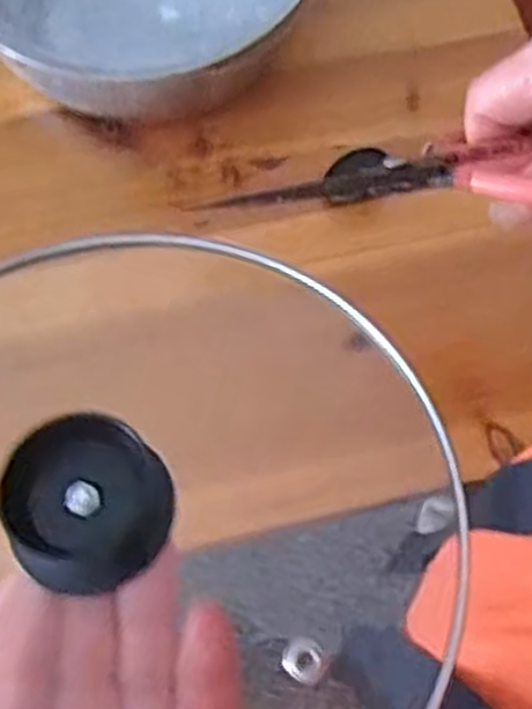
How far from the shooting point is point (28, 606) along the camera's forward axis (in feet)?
0.811

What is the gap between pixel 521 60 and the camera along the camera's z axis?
310mm

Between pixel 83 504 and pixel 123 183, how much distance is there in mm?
315

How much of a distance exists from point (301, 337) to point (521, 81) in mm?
211

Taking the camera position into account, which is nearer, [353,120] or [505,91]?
[505,91]

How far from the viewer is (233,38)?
1.814ft

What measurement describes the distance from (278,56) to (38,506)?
1.228 feet

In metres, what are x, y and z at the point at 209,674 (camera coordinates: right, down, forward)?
(-0.015, 0.086, 0.253)

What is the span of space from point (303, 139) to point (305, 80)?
40 millimetres

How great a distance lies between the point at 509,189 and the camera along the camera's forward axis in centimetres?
29.5

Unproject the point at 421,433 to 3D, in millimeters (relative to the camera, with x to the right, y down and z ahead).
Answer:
(81, 40, 483)

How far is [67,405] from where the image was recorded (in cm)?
48.1

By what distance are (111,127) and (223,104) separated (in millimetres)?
67

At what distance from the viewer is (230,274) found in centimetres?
49.6

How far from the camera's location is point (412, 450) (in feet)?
1.579

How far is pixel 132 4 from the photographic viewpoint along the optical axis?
21.95 inches

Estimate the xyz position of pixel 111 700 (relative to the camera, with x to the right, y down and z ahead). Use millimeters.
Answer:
(-41, 93, 255)

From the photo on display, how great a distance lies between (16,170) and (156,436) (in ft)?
0.580

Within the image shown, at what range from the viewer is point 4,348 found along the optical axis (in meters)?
0.490
